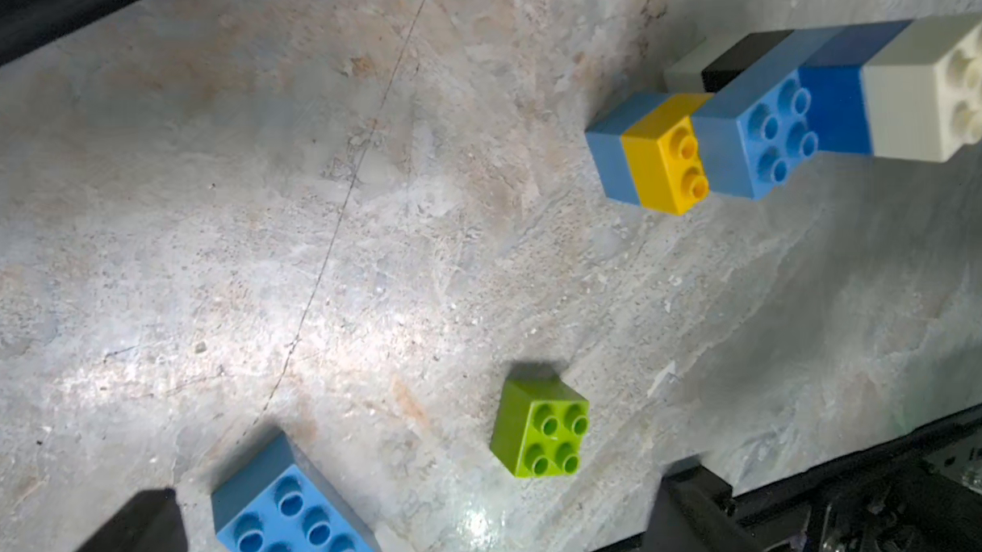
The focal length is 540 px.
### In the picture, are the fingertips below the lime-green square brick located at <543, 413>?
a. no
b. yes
b. yes

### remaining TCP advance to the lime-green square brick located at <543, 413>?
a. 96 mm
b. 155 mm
a. 96 mm

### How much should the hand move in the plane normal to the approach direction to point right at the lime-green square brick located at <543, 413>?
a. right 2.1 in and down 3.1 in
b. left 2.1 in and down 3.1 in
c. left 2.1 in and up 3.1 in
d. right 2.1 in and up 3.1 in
a. right 2.1 in and down 3.1 in

